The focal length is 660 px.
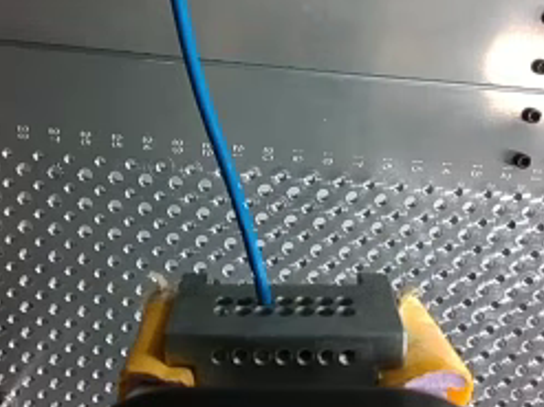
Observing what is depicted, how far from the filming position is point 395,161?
44.1 cm

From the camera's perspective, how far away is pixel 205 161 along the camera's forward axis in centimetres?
44.1

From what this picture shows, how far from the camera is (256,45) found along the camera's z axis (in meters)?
0.42

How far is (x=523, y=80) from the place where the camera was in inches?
16.80

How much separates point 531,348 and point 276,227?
0.685 feet

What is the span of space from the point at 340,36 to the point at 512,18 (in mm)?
106

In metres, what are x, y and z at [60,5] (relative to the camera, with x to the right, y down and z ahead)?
(-0.130, -0.121, 0.414)

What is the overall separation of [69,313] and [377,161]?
24.1 cm

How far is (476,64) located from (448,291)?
0.512 feet

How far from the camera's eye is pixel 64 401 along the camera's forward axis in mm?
491

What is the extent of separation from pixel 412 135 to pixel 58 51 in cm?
23.3

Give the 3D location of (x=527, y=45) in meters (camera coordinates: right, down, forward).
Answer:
(0.160, -0.099, 0.421)

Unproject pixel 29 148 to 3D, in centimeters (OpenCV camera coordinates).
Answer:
(-15.9, -3.6, 43.9)

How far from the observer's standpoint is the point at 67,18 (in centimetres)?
41.6

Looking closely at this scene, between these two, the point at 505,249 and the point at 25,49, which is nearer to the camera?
the point at 25,49

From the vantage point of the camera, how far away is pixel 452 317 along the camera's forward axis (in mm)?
475

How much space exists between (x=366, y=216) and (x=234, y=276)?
10.1 centimetres

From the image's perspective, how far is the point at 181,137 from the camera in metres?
0.44

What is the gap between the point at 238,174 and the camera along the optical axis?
443 millimetres

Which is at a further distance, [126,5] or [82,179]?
[82,179]
